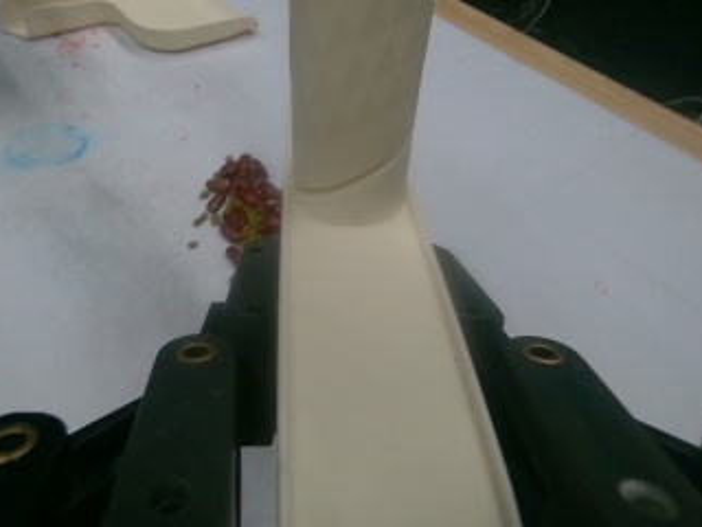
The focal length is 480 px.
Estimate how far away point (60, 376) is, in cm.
21.0
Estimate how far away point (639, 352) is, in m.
0.248
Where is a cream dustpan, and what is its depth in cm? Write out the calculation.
Location: (161, 31)
Endpoints: (1, 25), (255, 25)
Span in pixels = 255 - 1 = 254 px
Physical span ≈ 20.5 cm
Distance from the camera = focal length * physical span / span in pixels = 480 * 20.5 / 254 = 38.7 cm
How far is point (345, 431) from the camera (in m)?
0.069
